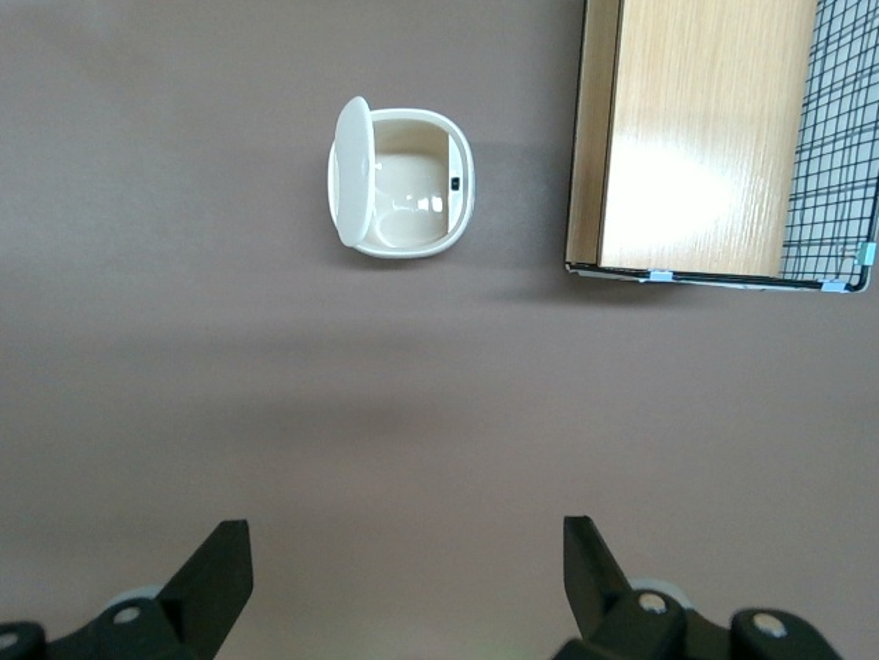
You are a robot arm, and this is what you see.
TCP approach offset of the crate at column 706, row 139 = 31 cm
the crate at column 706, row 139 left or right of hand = Right
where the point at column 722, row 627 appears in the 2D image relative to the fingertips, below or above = Below
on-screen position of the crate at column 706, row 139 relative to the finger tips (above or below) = Above
